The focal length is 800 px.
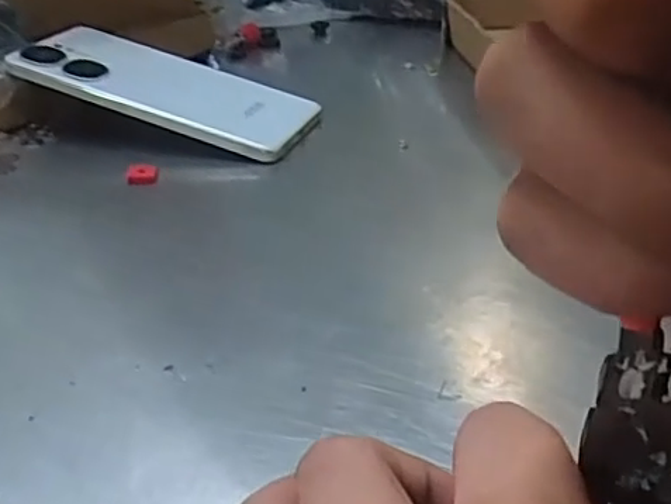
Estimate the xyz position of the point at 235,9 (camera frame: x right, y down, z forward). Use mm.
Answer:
(-75, -182, 607)

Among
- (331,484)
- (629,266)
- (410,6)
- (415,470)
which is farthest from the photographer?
(410,6)

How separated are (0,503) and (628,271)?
46.0 cm

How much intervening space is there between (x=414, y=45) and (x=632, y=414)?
0.54m

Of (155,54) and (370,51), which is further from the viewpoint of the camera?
(370,51)

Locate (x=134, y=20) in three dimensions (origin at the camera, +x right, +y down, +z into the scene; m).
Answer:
(-0.138, -0.158, 0.554)

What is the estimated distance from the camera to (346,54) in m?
0.66

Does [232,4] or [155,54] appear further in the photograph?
[232,4]

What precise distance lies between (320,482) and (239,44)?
0.47 meters

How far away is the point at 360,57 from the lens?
659 mm

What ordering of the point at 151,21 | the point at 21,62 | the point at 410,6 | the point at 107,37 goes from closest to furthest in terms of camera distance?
the point at 21,62 → the point at 107,37 → the point at 151,21 → the point at 410,6

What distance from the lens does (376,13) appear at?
656 mm

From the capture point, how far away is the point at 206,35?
0.57 metres

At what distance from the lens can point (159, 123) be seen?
1.391 feet

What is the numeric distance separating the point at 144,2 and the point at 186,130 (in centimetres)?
17.6

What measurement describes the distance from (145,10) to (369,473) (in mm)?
460

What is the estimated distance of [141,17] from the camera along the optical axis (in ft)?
1.82

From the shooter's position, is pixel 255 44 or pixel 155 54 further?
pixel 255 44

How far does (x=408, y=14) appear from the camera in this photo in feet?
2.13

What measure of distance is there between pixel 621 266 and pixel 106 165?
37.6 cm

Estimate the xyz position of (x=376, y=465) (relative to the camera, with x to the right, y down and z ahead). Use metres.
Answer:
(0.009, 0.045, 0.171)

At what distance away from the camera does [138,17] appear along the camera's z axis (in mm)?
553

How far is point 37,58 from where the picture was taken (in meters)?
0.44
